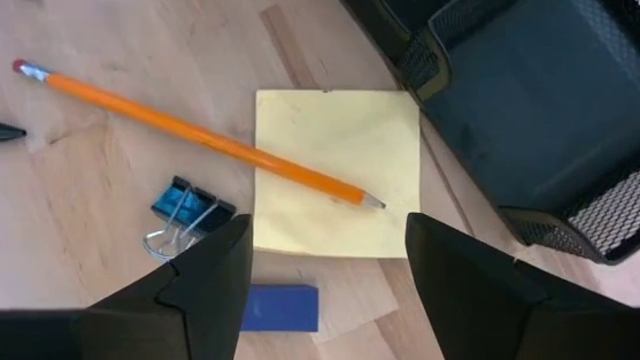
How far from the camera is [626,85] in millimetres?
177

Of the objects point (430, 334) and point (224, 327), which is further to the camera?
point (430, 334)

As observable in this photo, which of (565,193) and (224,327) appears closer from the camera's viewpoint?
(224,327)

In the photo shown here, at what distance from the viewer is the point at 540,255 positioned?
0.18 meters

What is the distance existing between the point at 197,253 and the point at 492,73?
16.0cm

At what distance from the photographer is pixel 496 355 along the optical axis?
69 millimetres

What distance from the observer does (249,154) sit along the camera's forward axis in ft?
0.56

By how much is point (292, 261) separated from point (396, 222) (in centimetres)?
5.2

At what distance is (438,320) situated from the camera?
0.09 meters

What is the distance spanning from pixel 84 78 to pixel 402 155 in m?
0.16

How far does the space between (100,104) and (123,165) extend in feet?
0.10

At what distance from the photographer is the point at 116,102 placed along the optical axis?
0.559 ft

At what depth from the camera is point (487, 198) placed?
177mm

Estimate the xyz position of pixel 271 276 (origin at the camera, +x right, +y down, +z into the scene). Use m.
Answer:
(-0.023, 0.045, 0.177)

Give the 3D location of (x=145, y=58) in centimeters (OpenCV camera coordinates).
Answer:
(-8.5, -5.9, 17.6)

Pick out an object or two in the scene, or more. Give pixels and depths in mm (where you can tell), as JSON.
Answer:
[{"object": "orange pencil", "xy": [194, 135], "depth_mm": 170}, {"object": "dark mesh organizer", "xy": [544, 91]}, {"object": "blue block", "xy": [278, 307], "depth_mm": 170}, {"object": "blue clip", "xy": [180, 208], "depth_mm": 166}]

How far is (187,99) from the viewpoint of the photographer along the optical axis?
0.578ft
